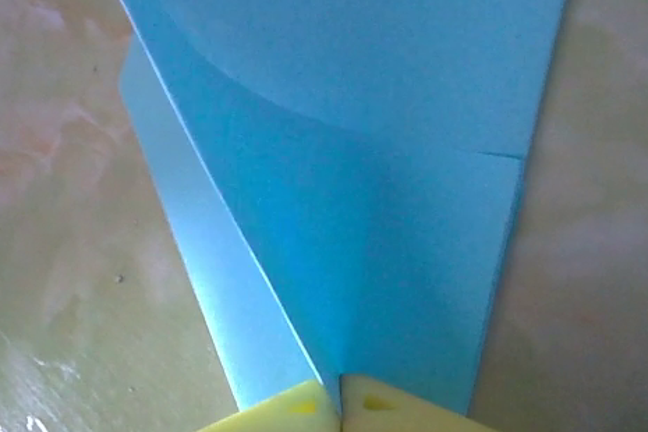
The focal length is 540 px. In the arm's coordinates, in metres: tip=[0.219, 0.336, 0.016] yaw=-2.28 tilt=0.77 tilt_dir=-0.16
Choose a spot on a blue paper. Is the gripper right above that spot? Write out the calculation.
Blue paper: pixel (346, 16)
Spot straight below the gripper: (351, 398)
Gap right in the image ≈ 0.003 m
Gap up in the image ≈ 0.071 m
Image right, in the arm's axes = (cos(yaw), sin(yaw)) = (cos(-2.28), sin(-2.28)) = (-0.651, -0.759)
Image up, in the arm's axes = (-sin(yaw), cos(yaw)) = (0.759, -0.651)
Move = gap right * image right + gap up * image up = 0.003 * (-0.651, -0.759) + 0.071 * (0.759, -0.651) = (0.052, -0.048) m
New position = tip + move = (0.219, 0.336) + (0.052, -0.048) = (0.271, 0.288) m
Distance to move = sqrt(0.052^2 + (-0.048)^2) = 0.071 m
Lined up (within 0.02 m)? 0.071 >= 0.02, so no
